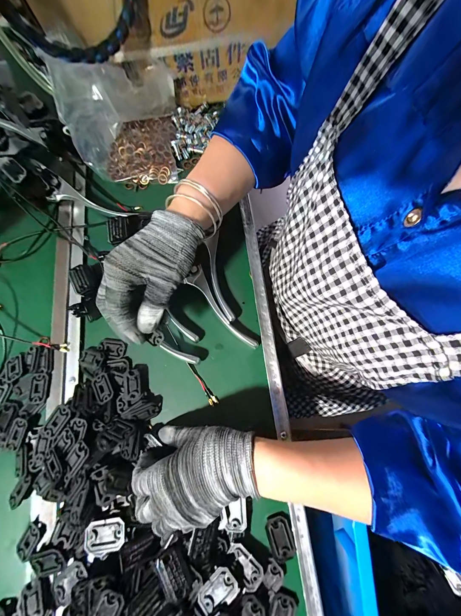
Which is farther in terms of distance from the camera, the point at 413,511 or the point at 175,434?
the point at 175,434

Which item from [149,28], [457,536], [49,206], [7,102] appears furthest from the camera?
[49,206]

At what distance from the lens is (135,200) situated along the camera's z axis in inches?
16.08

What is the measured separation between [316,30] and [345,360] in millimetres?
283

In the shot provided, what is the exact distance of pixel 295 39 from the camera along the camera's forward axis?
219 millimetres

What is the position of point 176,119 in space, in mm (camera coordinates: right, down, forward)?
(-94, -330, 430)

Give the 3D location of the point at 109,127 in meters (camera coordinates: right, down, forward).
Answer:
(-0.186, -0.278, 0.378)

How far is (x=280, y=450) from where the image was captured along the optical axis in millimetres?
229

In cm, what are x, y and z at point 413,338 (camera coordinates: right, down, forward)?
(13.2, 2.2, 17.6)

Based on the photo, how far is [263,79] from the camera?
9.72 inches

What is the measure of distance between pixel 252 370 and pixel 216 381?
0.051 metres

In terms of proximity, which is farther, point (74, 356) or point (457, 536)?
point (74, 356)

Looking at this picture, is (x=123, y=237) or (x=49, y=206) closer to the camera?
(x=123, y=237)

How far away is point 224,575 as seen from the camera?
257mm

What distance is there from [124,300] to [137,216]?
207 millimetres

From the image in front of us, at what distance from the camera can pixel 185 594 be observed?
243 millimetres

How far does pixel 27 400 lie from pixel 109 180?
34.9cm

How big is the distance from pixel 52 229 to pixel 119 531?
1.363 ft

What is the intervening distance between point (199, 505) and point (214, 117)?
0.554m

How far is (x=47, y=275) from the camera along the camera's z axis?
0.375m

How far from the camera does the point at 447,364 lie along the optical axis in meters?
0.162

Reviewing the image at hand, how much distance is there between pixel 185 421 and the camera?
1.038 ft

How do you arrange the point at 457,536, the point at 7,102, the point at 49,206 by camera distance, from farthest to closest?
the point at 49,206 > the point at 7,102 > the point at 457,536
